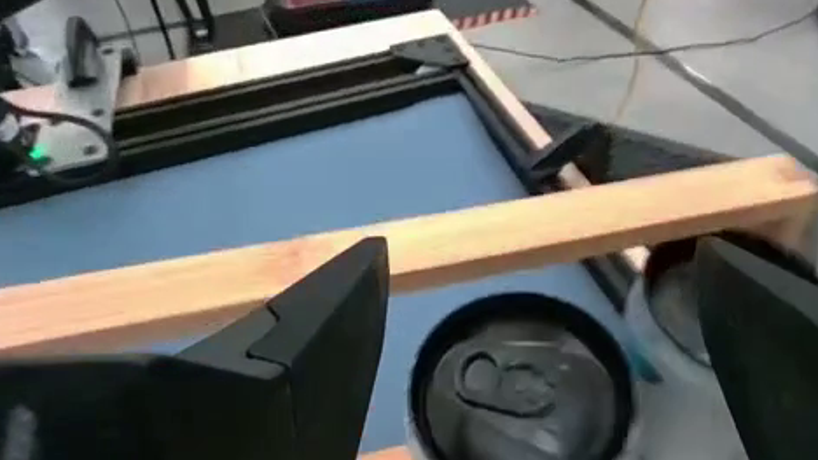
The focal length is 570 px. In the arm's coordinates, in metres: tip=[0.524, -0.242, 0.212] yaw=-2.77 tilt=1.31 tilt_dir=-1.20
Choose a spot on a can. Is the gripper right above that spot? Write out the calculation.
Can: at (525, 403)
Going straight down, the gripper lands at: (539, 388)
Error right in the picture ~ -0.003 m
Error up in the picture ~ -0.003 m
Picture right, in the arm's axes = (cos(yaw), sin(yaw)) = (cos(-2.77), sin(-2.77)) = (-0.932, -0.363)
Picture up, in the arm's axes = (-sin(yaw), cos(yaw)) = (0.363, -0.932)
Move = error right * picture right + error up * picture up = -0.003 * (-0.932, -0.363) + (-0.003) * (0.363, -0.932) = (0.002, 0.004) m
Target = tip + move = (0.524, -0.242) + (0.002, 0.004) = (0.526, -0.238) m
Length of the move = sqrt(0.002**2 + 0.004**2) = 0.004 m
Lined up (within 0.02 m)? 0.004 < 0.02, so yes
